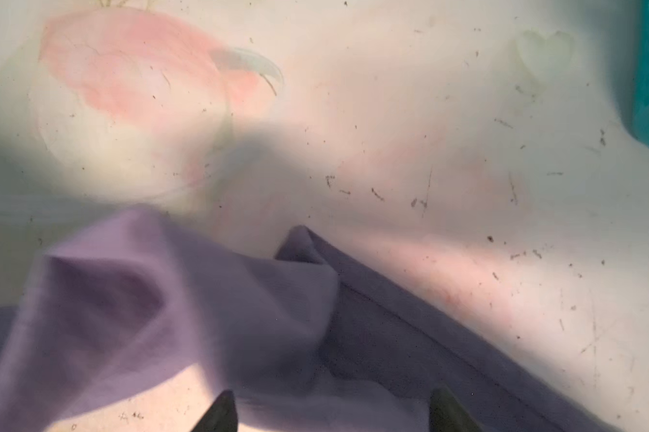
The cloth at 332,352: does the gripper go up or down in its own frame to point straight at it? Down
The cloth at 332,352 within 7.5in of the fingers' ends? Yes
